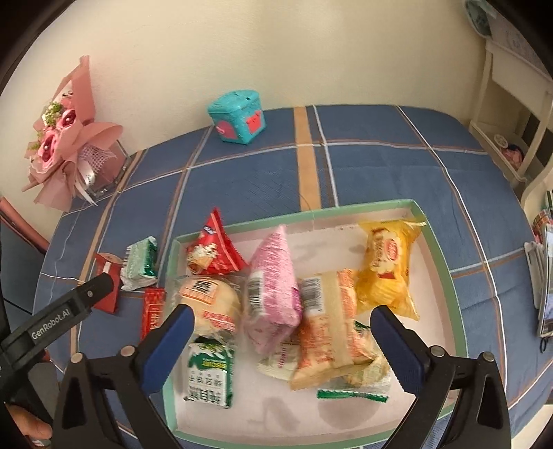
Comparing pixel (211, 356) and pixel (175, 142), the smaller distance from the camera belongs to pixel (211, 356).
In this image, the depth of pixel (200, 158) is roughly 0.359m.
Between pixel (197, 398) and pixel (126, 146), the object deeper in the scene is pixel (126, 146).
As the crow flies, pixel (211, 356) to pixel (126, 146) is 0.594m.
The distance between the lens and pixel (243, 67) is 0.318m.
